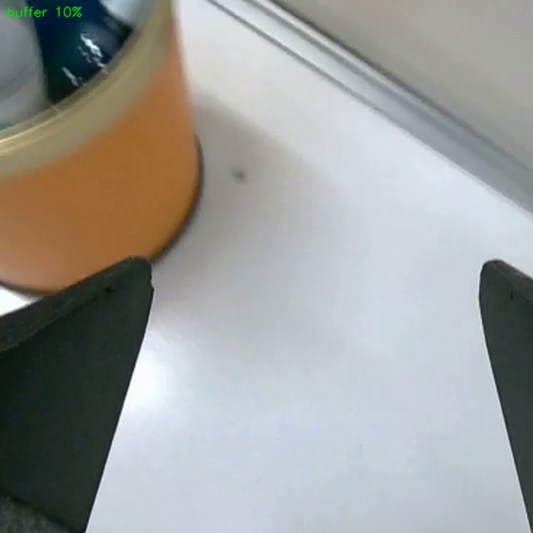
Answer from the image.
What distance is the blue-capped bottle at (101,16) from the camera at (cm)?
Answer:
Around 37cm.
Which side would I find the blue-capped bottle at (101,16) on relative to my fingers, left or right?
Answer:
The blue-capped bottle at (101,16)? left.
